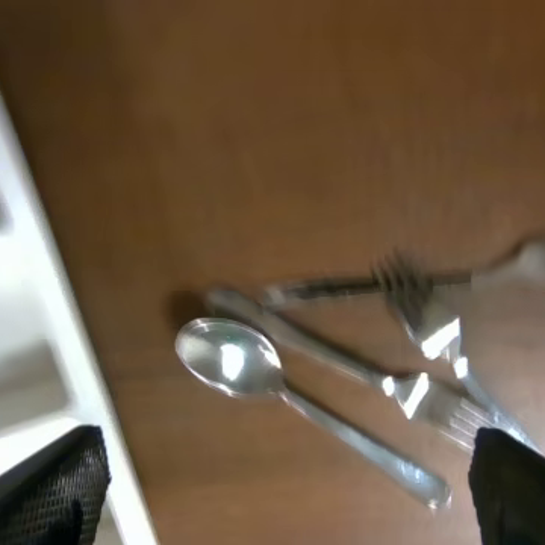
Compared with the jaws, is the fork at (420, 305) on the left or the right?
Answer:
Right
